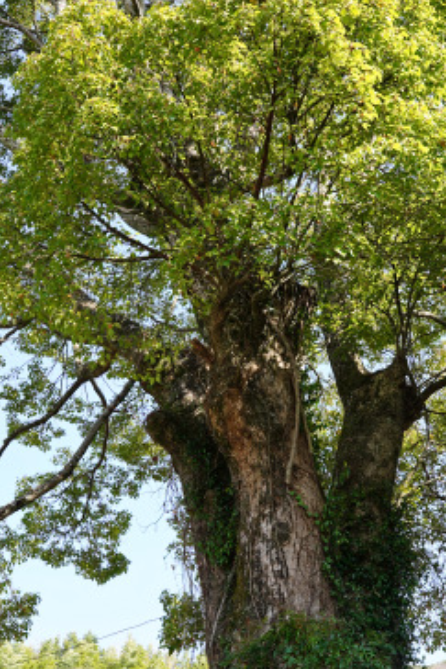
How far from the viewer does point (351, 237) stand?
8999 mm

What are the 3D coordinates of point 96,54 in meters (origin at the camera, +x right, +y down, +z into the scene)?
(-1.20, -2.68, 9.50)

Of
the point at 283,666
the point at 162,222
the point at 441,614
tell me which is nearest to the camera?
the point at 283,666

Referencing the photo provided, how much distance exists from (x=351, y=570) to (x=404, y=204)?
383cm

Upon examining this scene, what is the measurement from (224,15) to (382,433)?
4.91m

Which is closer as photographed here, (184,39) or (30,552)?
(184,39)

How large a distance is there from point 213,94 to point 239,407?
10.7ft

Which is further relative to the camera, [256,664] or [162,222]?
[162,222]

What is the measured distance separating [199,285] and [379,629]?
4050 millimetres

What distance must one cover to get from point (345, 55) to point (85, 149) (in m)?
2.54

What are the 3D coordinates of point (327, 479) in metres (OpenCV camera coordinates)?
(1.35, 1.87, 12.51)

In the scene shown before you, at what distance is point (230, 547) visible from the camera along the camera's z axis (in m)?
10.5

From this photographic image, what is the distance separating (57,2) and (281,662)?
1027cm

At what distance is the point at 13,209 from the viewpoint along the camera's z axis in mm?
10034

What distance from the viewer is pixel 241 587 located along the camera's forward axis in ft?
32.4

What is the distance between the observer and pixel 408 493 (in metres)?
14.4

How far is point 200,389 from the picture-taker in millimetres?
11977

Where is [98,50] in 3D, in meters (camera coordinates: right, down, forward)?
(-1.19, -2.72, 9.54)

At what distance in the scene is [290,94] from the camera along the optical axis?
8908 millimetres

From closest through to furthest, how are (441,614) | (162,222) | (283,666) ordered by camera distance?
1. (283,666)
2. (162,222)
3. (441,614)

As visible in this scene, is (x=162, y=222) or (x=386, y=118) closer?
(x=386, y=118)

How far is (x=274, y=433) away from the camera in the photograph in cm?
1041

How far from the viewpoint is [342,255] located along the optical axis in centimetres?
919
